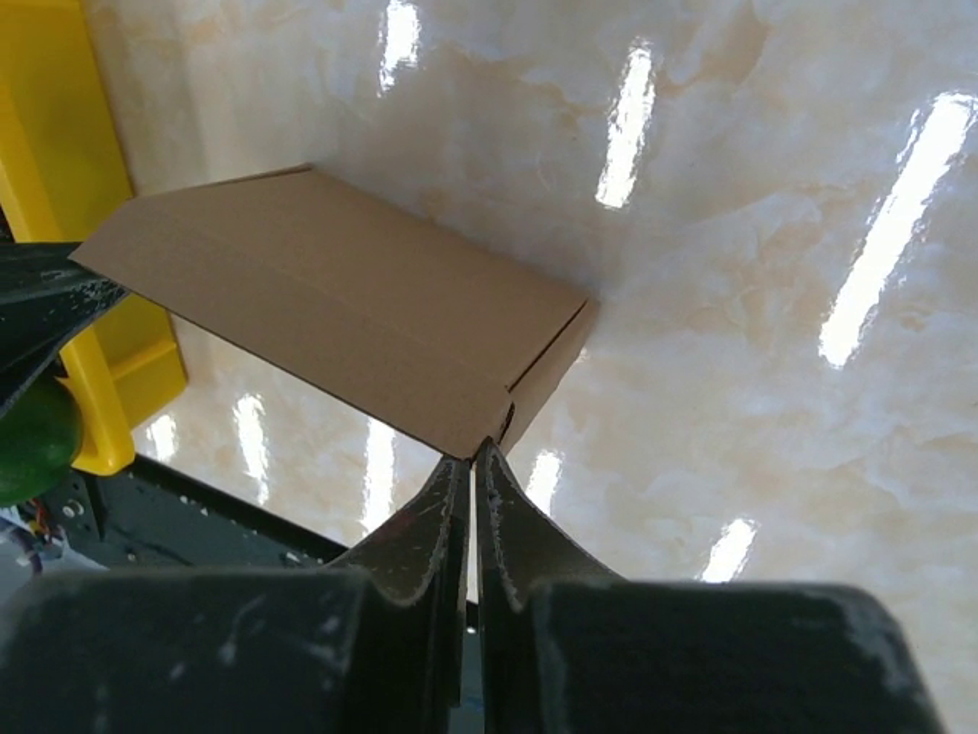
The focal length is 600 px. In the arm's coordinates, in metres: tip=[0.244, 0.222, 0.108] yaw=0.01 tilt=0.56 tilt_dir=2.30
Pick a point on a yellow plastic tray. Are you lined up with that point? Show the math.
Yellow plastic tray: pixel (63, 168)
Spot straight below the gripper: (573, 322)
Error right in the image ≈ -0.207 m
Error up in the image ≈ 0.048 m
Image right, in the arm's axes = (cos(yaw), sin(yaw)) = (cos(0.01), sin(0.01)) = (1.000, 0.010)
Image up, in the arm's axes = (-sin(yaw), cos(yaw)) = (-0.010, 1.000)
Move = error right × image right + error up × image up = -0.207 × (1.000, 0.010) + 0.048 × (-0.010, 1.000) = (-0.207, 0.046) m
New position = tip + move = (0.244, 0.222) + (-0.207, 0.046) = (0.037, 0.268) m
Length of the move = √((-0.207)² + 0.046²) = 0.212 m
Lined up (within 0.02 m)? 0.212 ≥ 0.02, so no
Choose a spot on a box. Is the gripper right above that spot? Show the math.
Box: pixel (419, 328)
Spot straight below the gripper: (573, 322)
Error right in the image ≈ -0.022 m
Error up in the image ≈ 0.024 m
Image right, in the arm's axes = (cos(yaw), sin(yaw)) = (cos(0.01), sin(0.01)) = (1.000, 0.010)
Image up, in the arm's axes = (-sin(yaw), cos(yaw)) = (-0.010, 1.000)
Move = error right × image right + error up × image up = -0.022 × (1.000, 0.010) + 0.024 × (-0.010, 1.000) = (-0.022, 0.024) m
New position = tip + move = (0.244, 0.222) + (-0.022, 0.024) = (0.222, 0.246) m
Length of the move = √((-0.022)² + 0.024²) = 0.033 m
Lined up (within 0.02 m)? 0.033 ≥ 0.02, so no
